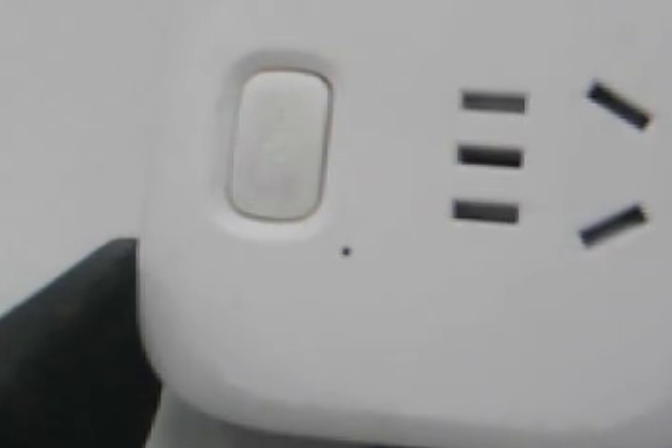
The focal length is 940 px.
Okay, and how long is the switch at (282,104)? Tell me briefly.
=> Somewhere around 1.7 cm.
